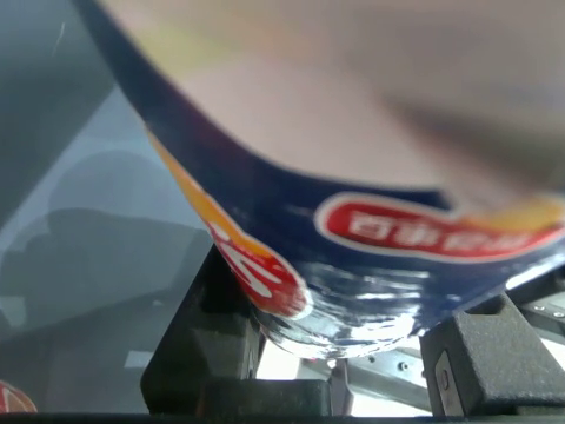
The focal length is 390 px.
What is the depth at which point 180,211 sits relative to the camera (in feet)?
0.793

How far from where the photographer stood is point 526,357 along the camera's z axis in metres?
0.073

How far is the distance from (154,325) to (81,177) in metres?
0.099

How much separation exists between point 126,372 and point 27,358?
0.044 m

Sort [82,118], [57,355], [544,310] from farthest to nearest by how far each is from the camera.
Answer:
[544,310], [82,118], [57,355]

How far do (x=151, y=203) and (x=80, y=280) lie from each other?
0.194 feet

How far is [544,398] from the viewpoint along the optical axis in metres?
0.067

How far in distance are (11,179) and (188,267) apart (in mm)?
108

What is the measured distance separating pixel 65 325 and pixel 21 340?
18mm

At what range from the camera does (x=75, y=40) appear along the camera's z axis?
27.2 centimetres

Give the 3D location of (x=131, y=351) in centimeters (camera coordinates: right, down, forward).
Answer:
(-7.7, 7.1, 19.8)

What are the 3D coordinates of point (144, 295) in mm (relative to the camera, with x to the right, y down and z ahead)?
(-75, 45, 212)

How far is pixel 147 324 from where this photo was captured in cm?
20.6

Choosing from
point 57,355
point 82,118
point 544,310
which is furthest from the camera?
point 544,310

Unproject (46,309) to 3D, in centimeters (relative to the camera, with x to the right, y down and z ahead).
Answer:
(-11.7, 4.8, 19.4)

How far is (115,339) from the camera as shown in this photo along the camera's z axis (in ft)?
0.649

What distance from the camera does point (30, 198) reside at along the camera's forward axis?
0.711 feet

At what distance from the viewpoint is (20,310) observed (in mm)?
191

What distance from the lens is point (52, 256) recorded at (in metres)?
0.207

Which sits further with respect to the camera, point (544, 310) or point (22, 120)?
point (544, 310)

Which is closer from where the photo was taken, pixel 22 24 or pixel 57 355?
pixel 57 355

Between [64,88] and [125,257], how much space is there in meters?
0.122
